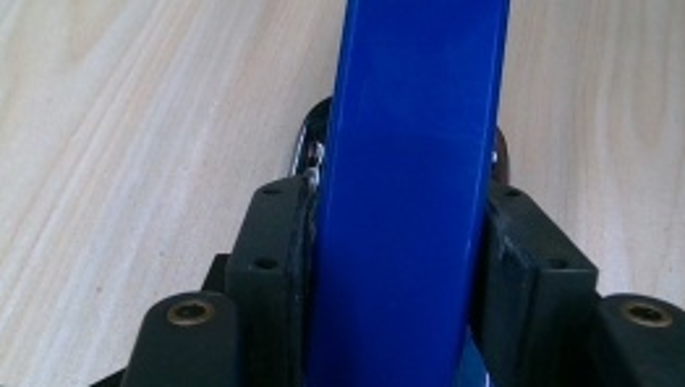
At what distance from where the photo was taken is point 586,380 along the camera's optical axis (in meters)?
0.069

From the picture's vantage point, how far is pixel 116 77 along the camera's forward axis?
181 mm

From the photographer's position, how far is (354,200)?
0.086 meters

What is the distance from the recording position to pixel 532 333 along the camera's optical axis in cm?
7.1

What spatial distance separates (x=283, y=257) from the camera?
0.248 ft

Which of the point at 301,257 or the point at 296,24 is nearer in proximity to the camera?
the point at 301,257

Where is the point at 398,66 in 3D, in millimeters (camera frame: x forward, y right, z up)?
(88, 9, 19)

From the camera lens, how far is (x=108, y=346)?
0.139 metres

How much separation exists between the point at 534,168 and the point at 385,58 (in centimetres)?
8.7

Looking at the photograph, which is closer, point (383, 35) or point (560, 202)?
point (383, 35)

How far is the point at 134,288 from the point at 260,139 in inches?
2.15

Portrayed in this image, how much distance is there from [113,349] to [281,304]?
85 millimetres

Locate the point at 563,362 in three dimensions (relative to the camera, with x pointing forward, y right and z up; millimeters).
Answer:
(72, 29, -22)

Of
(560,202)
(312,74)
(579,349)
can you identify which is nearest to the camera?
(579,349)

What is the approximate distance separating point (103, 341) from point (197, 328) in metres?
0.087

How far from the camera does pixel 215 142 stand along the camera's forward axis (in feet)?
0.551

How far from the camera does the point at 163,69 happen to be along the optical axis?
182 millimetres

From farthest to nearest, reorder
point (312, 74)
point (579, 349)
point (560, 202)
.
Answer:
point (312, 74)
point (560, 202)
point (579, 349)

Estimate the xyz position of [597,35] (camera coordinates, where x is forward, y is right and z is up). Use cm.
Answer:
(18.6, 8.3, 5.1)

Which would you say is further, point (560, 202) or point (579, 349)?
point (560, 202)

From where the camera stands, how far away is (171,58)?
0.605ft

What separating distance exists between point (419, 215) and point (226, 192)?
87 millimetres

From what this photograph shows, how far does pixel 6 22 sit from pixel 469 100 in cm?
17.6
